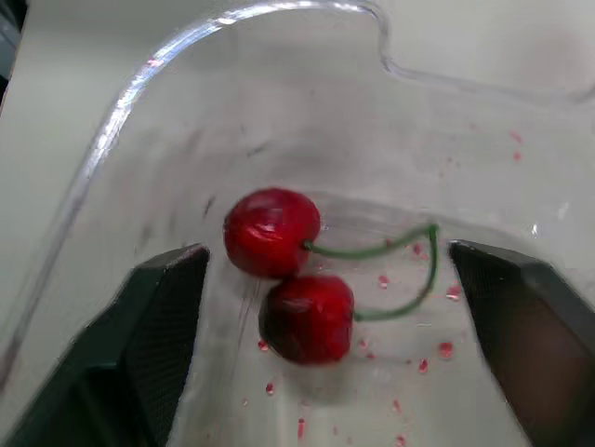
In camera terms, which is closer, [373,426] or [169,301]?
[169,301]

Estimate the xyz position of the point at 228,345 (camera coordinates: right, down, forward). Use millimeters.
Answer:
(-23, 40, 122)

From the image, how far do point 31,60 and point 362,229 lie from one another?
16.4 centimetres

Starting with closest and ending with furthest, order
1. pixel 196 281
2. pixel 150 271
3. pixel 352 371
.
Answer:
pixel 150 271 → pixel 196 281 → pixel 352 371

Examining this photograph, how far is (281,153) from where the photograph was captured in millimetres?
147

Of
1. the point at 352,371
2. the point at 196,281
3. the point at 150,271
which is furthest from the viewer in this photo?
the point at 352,371

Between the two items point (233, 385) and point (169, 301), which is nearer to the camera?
point (169, 301)

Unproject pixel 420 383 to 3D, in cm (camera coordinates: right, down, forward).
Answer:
(4.0, 5.2, 11.9)

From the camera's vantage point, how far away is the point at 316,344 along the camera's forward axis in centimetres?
10.0

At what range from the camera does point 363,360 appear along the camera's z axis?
0.12 m

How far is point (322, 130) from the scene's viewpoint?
15.2 centimetres

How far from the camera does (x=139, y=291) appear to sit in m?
0.07

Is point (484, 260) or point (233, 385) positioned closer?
point (484, 260)

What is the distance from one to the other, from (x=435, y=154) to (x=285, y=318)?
0.09 meters

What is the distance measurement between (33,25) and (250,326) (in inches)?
6.84

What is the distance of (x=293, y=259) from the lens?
11.0cm

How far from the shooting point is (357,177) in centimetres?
14.5

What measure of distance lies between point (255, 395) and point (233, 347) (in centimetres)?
1.7

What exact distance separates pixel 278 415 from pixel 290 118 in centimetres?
11.1

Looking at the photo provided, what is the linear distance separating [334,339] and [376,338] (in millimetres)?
30

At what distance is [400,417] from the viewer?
0.12m

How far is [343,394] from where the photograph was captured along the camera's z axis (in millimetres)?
119

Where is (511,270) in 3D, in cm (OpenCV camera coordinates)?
(4.4, 0.9, 7.4)
